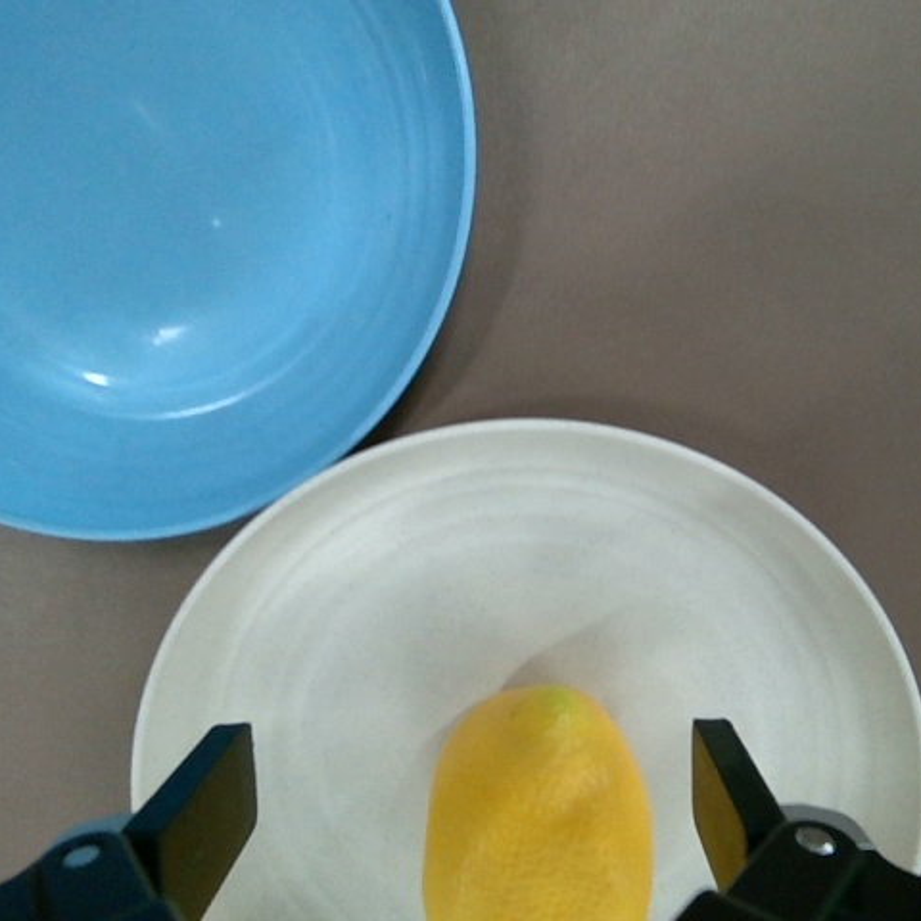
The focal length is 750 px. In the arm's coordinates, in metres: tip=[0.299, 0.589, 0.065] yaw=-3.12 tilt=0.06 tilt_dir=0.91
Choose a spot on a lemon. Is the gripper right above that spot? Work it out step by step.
Lemon: pixel (538, 808)
Spot straight below the gripper: (491, 634)
Offset right in the image ≈ 0.013 m
Offset up in the image ≈ -0.024 m
Image right, in the arm's axes = (cos(yaw), sin(yaw)) = (cos(-3.12), sin(-3.12)) = (-1.000, -0.022)
Image up, in the arm's axes = (-sin(yaw), cos(yaw)) = (0.022, -1.000)
Move = offset right · image right + offset up · image up = 0.013 · (-1.000, -0.022) + (-0.024) · (0.022, -1.000) = (-0.014, 0.024) m
Target = tip + move = (0.299, 0.589) + (-0.014, 0.024) = (0.285, 0.613) m
Length of the move = √((-0.014)² + 0.024²) = 0.028 m
Lined up (within 0.02 m)? 0.028 ≥ 0.02, so no
